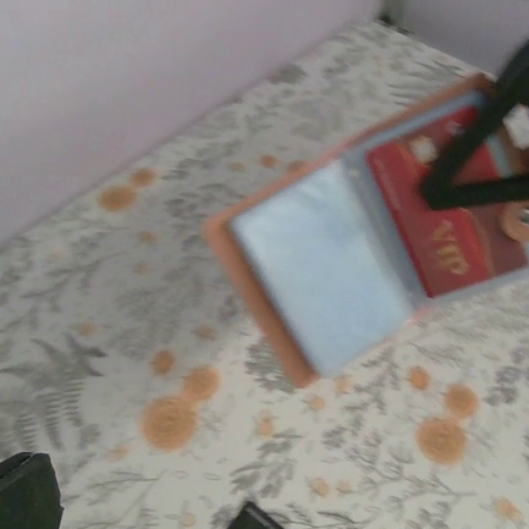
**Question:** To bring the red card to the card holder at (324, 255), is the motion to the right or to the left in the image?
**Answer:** Left

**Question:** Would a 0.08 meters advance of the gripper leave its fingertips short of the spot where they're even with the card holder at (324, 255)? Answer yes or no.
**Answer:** Yes

